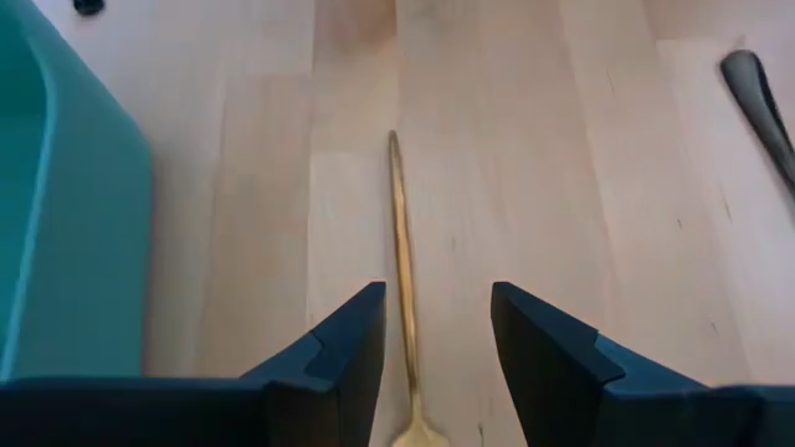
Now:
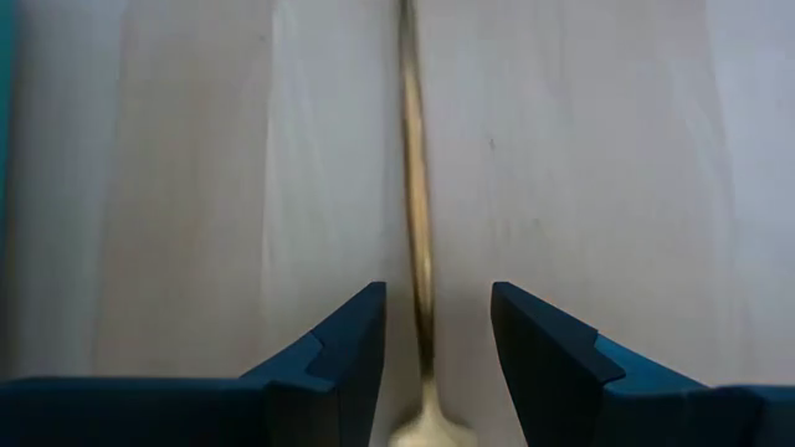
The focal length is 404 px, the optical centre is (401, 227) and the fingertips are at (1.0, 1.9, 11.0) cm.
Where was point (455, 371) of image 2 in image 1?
[436, 395]
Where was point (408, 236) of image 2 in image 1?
[399, 298]
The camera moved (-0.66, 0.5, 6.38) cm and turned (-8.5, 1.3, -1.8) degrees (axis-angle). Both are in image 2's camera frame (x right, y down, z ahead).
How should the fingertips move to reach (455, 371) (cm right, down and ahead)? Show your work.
Same point in image 1: (436, 395)
Lens distortion: small
With the camera's turn undone = (436, 395) rotated by (8.5, -1.3, 1.8) degrees = (421, 329)
Parallax in y = 329 − 371 = -42 px
Pixels from centre = 329 − 227 = 102 px
Depth = (focal length × move down − pixels from centre × move ahead) ÷ parallax = (404 × 0.5 − 102 × 6.38) ÷ (-42) = (202 − 650.76) ÷ (-42) = -448.76 ÷ (-42) = 10.7 cm
Right of the camera = (x − centre x) × depth ÷ focal length = (455 − 401) × 10.7 ÷ 404 = 1.4 cm
Down from the camera = (y − centre y) × depth ÷ focal length = (371 − 227) × 10.7 ÷ 404 = 3.8 cm
From the fingertips = (right, down, depth) − fingertips = (1.4, 3.8, 10.7) − (1.0, 1.9, 11.0) = (0.4, 1.9, -0.3) cm
Between the fingers? maybe
